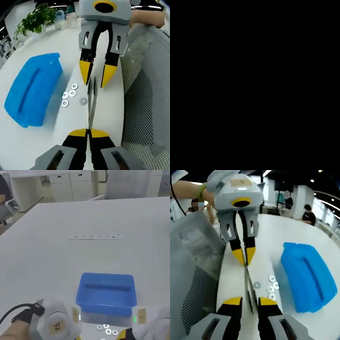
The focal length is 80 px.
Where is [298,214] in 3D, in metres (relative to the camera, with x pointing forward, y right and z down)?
(2.939, 2.211, -2.109)

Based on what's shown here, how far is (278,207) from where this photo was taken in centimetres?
160.6

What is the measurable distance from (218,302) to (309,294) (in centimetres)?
16.2

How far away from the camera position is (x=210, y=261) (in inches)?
6.63

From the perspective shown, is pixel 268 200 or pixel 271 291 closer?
pixel 271 291

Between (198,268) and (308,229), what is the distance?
2.501ft

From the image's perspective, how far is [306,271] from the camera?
7.03 inches

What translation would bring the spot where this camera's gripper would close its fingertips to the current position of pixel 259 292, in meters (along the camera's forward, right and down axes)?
(0.014, 0.014, 0.005)

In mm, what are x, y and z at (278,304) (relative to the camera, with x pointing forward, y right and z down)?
(118, 49, 96)

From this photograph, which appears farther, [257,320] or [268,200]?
[268,200]

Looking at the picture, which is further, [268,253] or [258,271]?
[268,253]

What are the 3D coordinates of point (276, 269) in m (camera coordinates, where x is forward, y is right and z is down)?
(0.182, 0.055, 0.036)

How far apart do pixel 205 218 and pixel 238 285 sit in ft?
0.678

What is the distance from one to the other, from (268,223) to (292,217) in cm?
409.4

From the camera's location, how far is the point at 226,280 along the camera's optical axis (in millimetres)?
147

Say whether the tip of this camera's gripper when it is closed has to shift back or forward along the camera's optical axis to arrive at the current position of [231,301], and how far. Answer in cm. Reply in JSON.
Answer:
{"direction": "back", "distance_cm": 4.1}

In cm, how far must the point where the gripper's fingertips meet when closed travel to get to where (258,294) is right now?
1.9

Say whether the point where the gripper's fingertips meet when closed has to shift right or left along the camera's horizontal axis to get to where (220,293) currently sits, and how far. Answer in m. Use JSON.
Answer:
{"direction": "left", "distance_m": 0.065}

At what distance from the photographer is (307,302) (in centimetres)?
8.2

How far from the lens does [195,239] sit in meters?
0.132

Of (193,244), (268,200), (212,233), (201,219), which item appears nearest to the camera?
(193,244)

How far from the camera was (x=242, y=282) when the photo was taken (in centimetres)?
15.0

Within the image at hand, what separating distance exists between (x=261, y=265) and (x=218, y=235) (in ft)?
0.544

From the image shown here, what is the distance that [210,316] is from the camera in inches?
1.56

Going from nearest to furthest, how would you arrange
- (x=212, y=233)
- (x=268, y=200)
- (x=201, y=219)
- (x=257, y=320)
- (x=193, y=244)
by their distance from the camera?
1. (x=257, y=320)
2. (x=193, y=244)
3. (x=201, y=219)
4. (x=212, y=233)
5. (x=268, y=200)

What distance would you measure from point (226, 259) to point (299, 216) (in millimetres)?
4071

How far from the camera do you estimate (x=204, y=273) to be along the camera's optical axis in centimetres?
13.7
